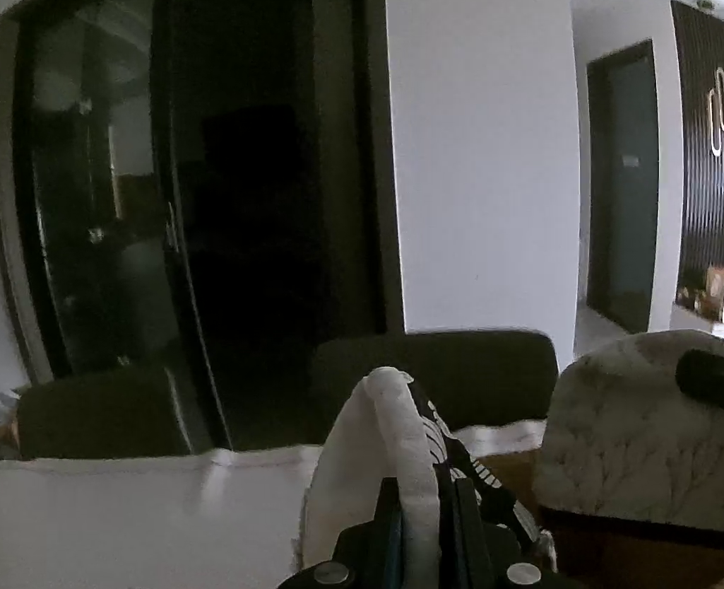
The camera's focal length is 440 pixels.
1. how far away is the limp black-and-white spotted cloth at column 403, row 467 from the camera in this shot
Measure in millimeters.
104 mm
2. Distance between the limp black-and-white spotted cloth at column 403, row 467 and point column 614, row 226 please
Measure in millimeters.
3572 mm
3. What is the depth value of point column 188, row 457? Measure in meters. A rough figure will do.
0.56 m
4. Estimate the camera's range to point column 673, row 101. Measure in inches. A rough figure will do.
76 in
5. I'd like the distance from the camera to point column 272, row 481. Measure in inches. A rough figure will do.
19 in
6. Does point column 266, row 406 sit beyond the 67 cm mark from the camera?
yes
